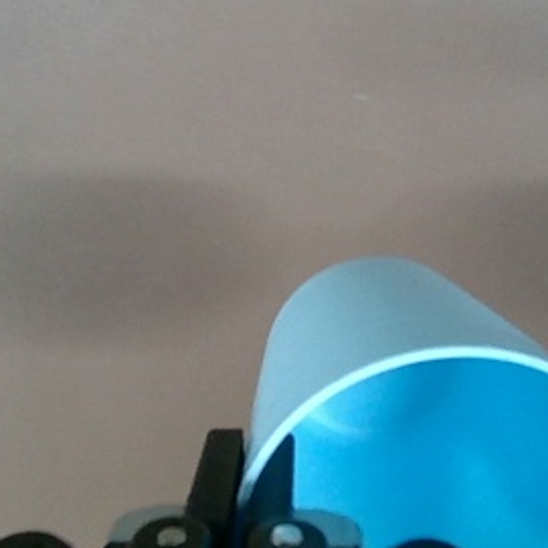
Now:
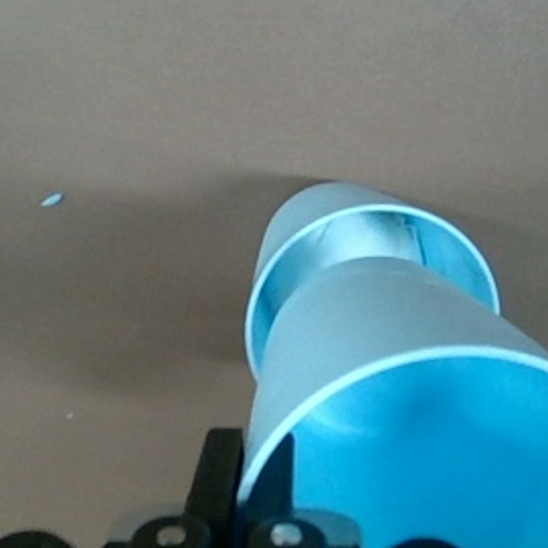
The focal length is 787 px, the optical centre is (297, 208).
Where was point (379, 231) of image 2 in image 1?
out of view
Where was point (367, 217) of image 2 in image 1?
out of view
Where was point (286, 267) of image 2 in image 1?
out of view
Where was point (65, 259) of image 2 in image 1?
out of view
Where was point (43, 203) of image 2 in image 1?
out of view
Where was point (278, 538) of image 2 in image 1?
on the gripper
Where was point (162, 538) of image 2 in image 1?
on the gripper
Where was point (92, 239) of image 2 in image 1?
out of view
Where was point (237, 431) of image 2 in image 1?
on the gripper
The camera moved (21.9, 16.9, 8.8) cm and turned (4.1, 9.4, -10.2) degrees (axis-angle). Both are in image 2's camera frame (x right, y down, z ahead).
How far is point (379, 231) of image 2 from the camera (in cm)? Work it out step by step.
Match in image 1: out of view, so can't triangulate
Depth by eye ~ 30.5 cm
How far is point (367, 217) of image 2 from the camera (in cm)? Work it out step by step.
Match in image 1: out of view, so can't triangulate
Depth by eye ~ 30.4 cm
